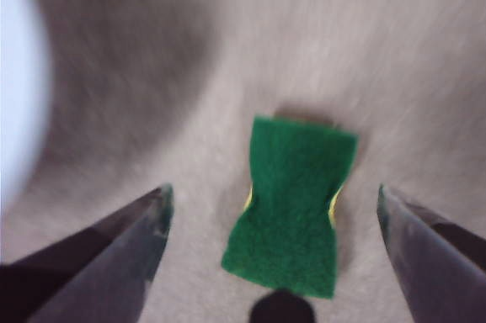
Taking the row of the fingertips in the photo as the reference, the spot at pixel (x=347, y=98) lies above it.
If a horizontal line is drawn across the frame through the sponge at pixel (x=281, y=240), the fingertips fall above it.
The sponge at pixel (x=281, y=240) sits 101 mm from the gripper's fingertips.
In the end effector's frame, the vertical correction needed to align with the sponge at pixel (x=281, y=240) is 75 mm down.
